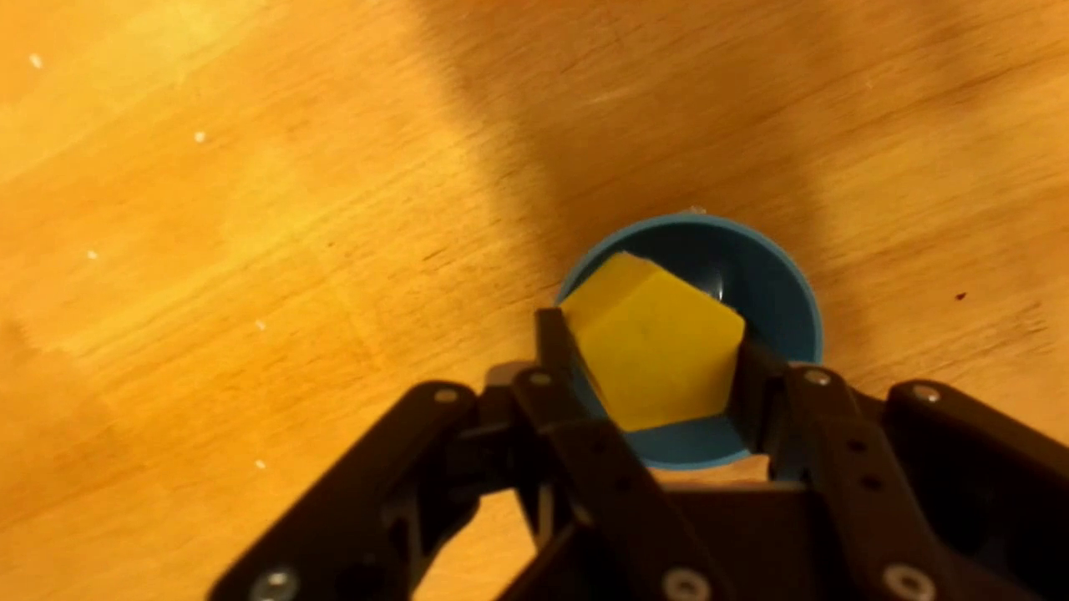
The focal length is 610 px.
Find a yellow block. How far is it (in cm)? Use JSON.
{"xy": [668, 355], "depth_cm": 15.0}
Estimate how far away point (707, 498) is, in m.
0.095
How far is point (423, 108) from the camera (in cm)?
26.6
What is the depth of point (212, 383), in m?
0.312
